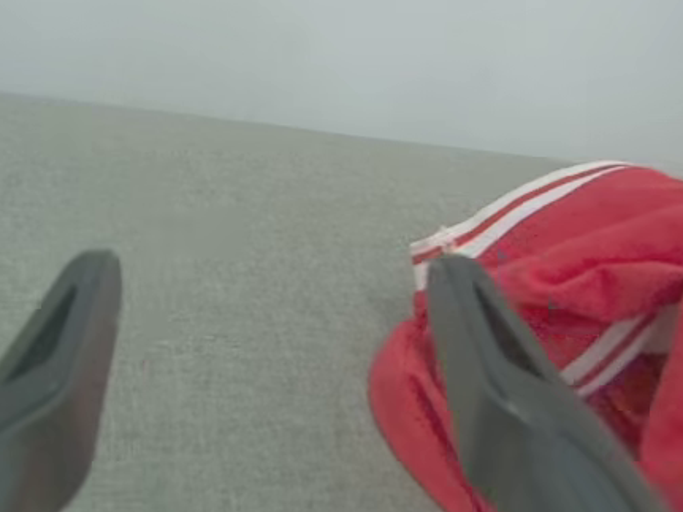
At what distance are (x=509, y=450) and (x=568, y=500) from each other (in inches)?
0.41

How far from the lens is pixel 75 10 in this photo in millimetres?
561

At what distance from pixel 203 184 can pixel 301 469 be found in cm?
17.2

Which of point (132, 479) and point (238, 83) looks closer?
point (132, 479)

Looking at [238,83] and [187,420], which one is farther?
[238,83]

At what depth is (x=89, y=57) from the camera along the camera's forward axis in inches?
22.97

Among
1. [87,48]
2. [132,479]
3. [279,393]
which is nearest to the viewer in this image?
[132,479]

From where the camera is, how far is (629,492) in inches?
2.93

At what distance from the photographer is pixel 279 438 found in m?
0.24

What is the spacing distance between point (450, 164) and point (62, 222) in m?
0.27

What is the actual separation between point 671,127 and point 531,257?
627 mm

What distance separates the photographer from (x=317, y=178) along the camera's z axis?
414 mm

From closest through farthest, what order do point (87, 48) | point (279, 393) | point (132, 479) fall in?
1. point (132, 479)
2. point (279, 393)
3. point (87, 48)

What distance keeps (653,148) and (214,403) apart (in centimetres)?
68.1

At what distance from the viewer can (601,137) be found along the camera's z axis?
787 millimetres

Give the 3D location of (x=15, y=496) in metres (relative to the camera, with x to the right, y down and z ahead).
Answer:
(-0.031, 0.023, 0.070)

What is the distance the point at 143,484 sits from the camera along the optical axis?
21.6 centimetres

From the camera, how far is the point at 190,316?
280 millimetres

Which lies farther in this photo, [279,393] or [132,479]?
[279,393]

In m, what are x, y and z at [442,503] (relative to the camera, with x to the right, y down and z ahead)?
(0.031, 0.077, 0.245)

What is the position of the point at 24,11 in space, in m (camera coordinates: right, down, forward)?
(-0.237, -0.184, 0.549)

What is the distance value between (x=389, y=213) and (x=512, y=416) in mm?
319

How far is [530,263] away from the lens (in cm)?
25.1
